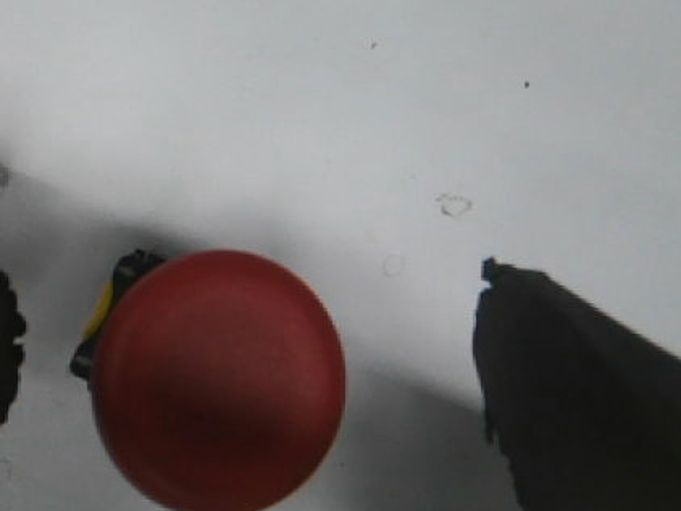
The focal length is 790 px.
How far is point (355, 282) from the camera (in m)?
0.204
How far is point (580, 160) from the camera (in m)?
0.221
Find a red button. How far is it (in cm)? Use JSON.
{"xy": [218, 376], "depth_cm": 11.9}
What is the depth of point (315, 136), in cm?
20.8
